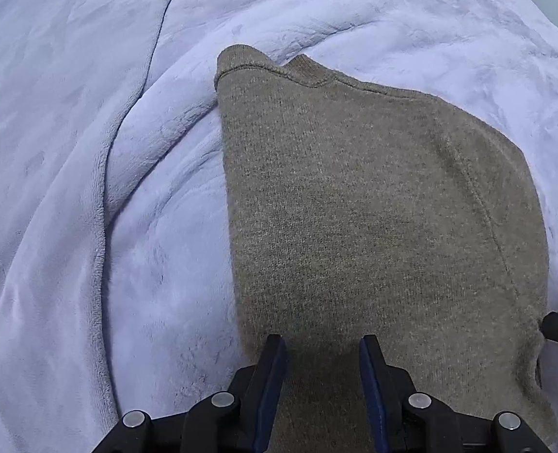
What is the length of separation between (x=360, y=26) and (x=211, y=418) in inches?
12.50

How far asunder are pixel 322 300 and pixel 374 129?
11.7 centimetres

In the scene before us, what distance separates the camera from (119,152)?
0.186 m

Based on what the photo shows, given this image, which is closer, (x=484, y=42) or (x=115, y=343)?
(x=115, y=343)

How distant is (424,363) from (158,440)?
5.36 inches

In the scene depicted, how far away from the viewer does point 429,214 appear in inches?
6.40

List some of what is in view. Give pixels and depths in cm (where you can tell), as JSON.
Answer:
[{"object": "brown knit sweater", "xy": [368, 237], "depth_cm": 15.4}, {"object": "lavender blanket", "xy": [53, 226]}]

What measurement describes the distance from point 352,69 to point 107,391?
300mm

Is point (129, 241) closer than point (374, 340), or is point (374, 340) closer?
point (374, 340)

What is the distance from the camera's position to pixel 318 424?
0.129 meters

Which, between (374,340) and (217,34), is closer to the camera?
(374,340)

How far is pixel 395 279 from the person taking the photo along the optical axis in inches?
5.81

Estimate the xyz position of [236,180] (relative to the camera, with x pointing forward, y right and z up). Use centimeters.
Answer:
(16.6, -2.4, 2.6)

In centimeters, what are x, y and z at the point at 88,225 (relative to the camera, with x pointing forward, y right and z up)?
(16.9, -12.6, 0.5)

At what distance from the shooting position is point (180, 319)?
0.556 feet

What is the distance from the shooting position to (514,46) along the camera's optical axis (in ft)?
0.787

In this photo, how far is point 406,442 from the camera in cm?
5.6

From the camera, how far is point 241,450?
6.0 centimetres
